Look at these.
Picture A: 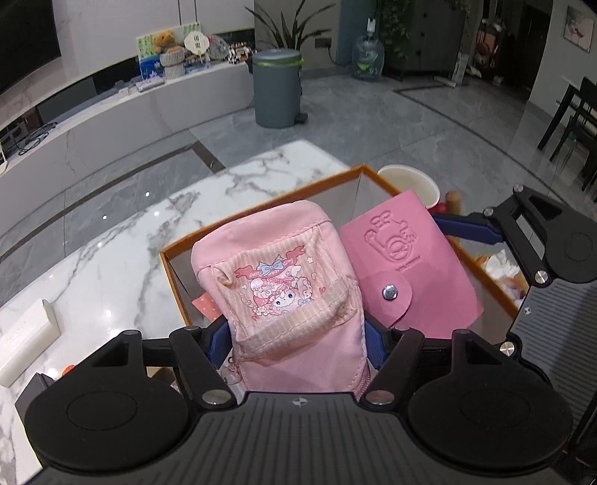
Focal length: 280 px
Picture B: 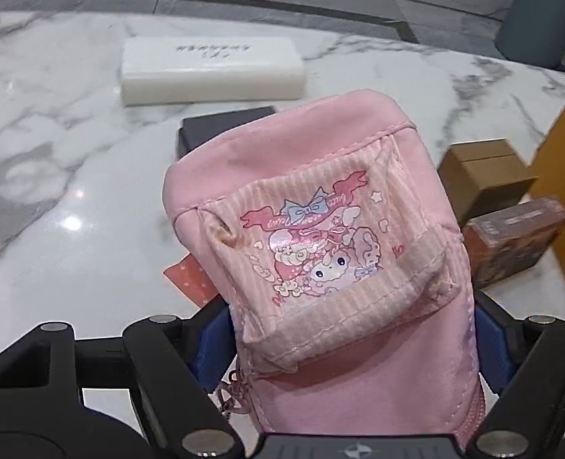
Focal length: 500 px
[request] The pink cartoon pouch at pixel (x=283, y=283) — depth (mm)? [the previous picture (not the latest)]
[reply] 131
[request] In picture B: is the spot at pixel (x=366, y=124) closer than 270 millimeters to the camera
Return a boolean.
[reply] true
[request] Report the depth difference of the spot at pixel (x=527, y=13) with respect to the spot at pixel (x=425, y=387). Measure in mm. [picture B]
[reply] 1229
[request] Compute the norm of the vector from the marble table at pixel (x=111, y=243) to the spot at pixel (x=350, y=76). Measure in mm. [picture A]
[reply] 2366
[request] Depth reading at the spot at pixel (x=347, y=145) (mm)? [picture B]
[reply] 141
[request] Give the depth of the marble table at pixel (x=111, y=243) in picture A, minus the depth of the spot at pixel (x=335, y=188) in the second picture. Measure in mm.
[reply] 216
